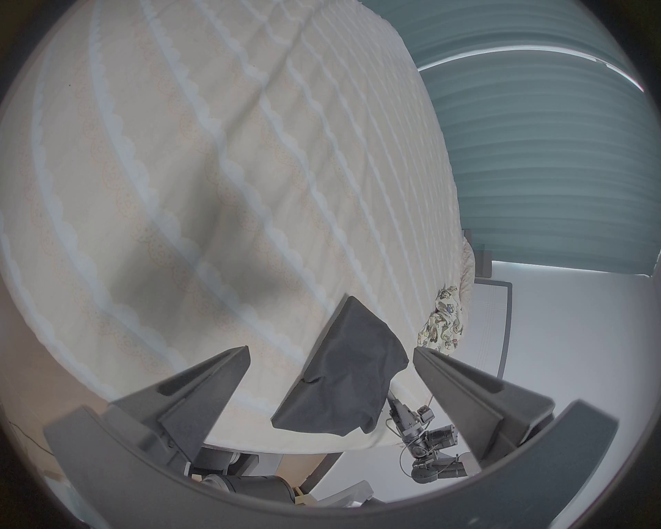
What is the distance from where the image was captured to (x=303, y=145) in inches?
7.41

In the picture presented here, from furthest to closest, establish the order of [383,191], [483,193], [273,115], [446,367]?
[483,193]
[383,191]
[273,115]
[446,367]

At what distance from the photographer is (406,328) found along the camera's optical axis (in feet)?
1.495

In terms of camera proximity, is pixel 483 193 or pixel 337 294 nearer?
pixel 337 294

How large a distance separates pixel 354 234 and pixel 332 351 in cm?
17.1

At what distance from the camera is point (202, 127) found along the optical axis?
11.1cm

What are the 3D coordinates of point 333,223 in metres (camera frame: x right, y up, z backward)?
(0.004, 0.055, -0.234)

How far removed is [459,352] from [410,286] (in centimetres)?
114.3

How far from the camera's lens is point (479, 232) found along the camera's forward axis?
1.412 m

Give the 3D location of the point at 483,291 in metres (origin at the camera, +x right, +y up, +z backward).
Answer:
(1.350, -0.234, -1.259)

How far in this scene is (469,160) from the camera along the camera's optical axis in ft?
3.340

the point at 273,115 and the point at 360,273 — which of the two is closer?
the point at 273,115

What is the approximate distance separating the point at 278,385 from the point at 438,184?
0.838 m

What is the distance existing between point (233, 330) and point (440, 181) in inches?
34.98

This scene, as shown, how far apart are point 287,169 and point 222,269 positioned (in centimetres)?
12.3

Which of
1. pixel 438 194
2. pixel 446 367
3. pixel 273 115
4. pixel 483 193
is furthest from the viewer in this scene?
pixel 483 193

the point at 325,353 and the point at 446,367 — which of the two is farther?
the point at 325,353

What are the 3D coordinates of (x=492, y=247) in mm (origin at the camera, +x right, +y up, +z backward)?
(1645, 176, -1412)

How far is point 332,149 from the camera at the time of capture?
0.221 meters

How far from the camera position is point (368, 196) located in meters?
0.286

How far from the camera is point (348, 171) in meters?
0.247

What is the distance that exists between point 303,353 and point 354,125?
35.7 centimetres

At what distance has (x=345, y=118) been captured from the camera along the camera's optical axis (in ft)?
0.769
